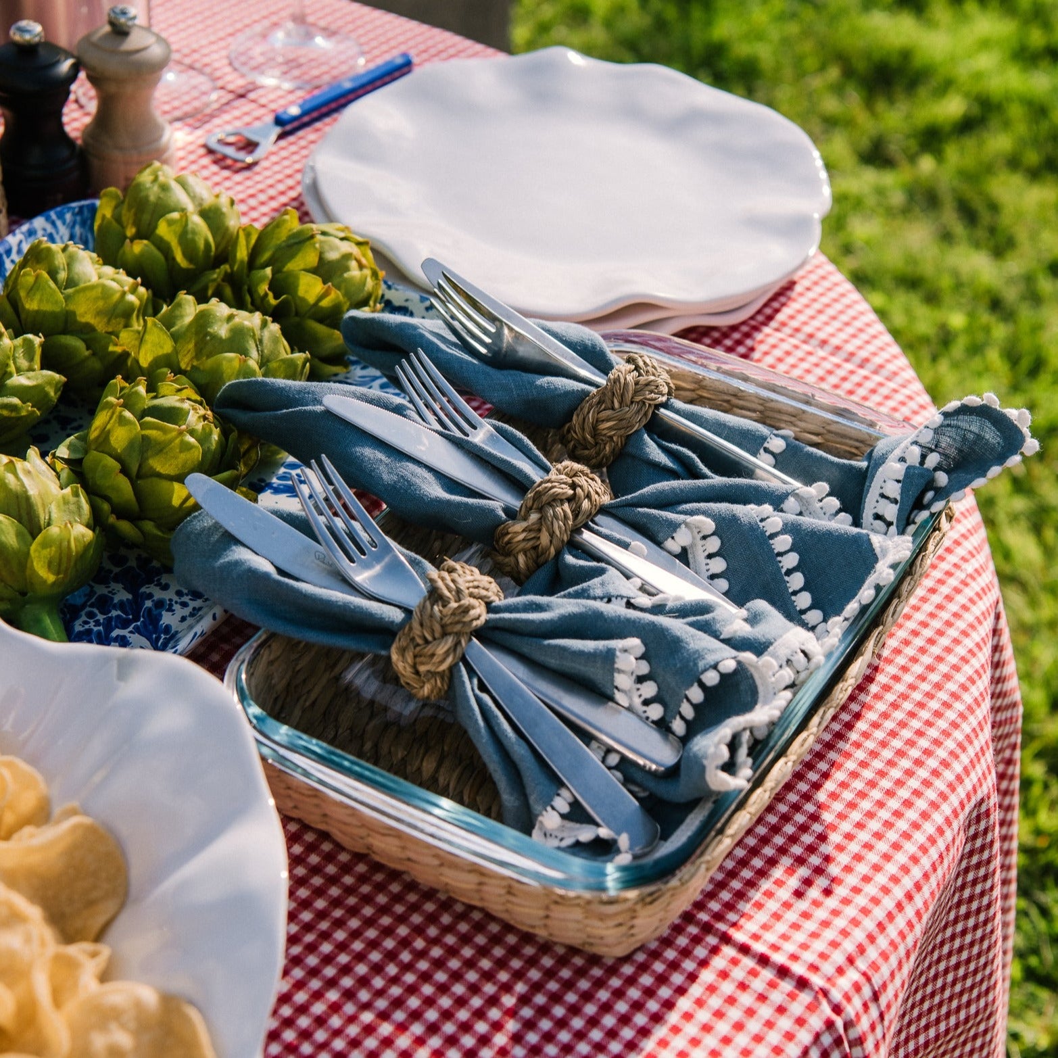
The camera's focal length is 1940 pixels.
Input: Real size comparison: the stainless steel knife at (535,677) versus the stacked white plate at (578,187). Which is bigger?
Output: The stacked white plate wins.
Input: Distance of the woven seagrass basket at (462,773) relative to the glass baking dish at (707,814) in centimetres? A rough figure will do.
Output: Approximately 11 centimeters.
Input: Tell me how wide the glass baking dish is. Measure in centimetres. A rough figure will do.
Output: Approximately 24 centimeters.
